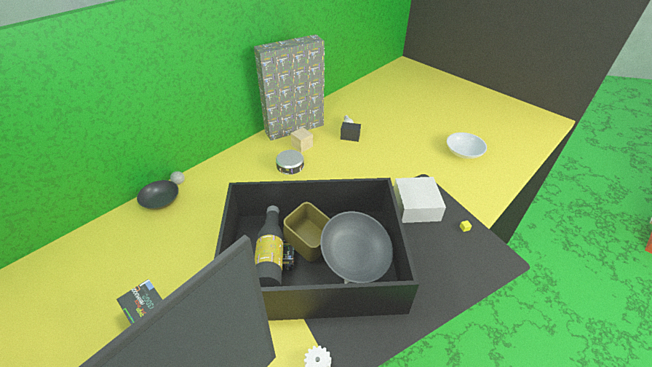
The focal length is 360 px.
<question>Quick one: depth of the bowl at pixel [356, 247]?</question>
<answer>Roughly 82.2 cm</answer>
<question>How far is the block at pixel [350, 131] to the bowl at pixel [356, 247]?</question>
<answer>Roughly 48.2 cm</answer>
<question>Please give distance of the bottle at pixel [270, 250] from point [450, 326].</question>
<answer>Roughly 106.5 cm</answer>
<question>How much distance separates the camera from point [450, 326]?</question>
<answer>Roughly 149.8 cm</answer>
<question>So how far away from us is the gear at pixel [317, 357] in this picture?</question>
<answer>Roughly 69.1 cm</answer>
<question>In this photo, does the block at pixel [350, 131] lie less than 80 cm from the point the shot was taken from?</question>
<answer>No</answer>
<question>Between point [471, 271] and point [402, 313], how far is it?</question>
<answer>Roughly 20.8 cm</answer>
